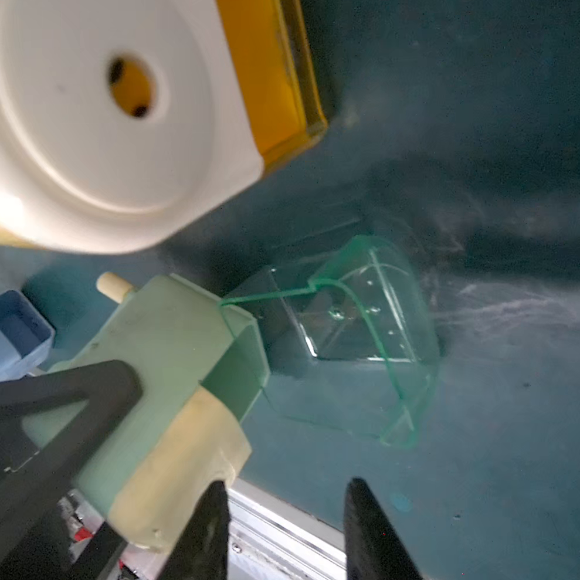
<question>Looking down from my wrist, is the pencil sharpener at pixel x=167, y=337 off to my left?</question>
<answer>Yes</answer>
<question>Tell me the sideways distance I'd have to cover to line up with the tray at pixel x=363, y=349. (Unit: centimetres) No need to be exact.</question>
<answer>Right 3 centimetres</answer>
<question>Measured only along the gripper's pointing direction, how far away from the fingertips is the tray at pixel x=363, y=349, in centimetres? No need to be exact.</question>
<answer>Approximately 6 centimetres</answer>
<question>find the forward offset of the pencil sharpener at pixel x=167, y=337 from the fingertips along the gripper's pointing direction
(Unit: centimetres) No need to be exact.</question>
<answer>Approximately 6 centimetres</answer>
